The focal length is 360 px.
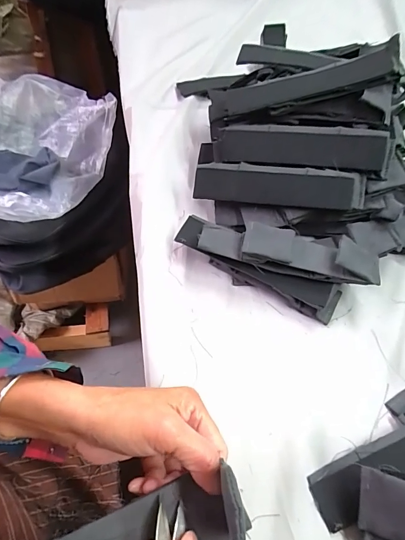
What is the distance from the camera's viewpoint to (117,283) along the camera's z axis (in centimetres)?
102.1

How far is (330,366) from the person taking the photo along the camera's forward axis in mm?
368

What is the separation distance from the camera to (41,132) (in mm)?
951

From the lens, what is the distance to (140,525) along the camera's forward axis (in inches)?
7.94

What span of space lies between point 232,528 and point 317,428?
0.18 m

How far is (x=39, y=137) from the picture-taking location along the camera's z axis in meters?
0.94

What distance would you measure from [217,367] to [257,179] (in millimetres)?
232

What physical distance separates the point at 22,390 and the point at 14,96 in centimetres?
92.5

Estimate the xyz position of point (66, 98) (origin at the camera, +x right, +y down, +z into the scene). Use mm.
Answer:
(-353, -438, 970)

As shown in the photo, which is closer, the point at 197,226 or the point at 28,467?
the point at 28,467

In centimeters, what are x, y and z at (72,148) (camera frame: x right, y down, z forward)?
(-31.9, -29.4, 90.6)

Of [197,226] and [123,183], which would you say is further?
[123,183]

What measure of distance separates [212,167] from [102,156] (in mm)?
517

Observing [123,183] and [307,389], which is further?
[123,183]

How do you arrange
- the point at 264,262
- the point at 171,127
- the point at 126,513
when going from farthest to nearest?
the point at 171,127 > the point at 264,262 > the point at 126,513

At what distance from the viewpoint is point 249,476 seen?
0.29m

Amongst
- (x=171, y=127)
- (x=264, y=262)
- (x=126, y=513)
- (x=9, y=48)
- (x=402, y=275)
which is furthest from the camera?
(x=9, y=48)

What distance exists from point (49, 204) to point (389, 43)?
663 mm

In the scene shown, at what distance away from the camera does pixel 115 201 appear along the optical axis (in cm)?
92.8

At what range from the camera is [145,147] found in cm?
58.4

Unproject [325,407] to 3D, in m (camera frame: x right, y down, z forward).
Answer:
(0.120, 0.135, 0.340)

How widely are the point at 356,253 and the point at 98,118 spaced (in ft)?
2.37

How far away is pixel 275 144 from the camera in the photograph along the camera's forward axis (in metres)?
0.45
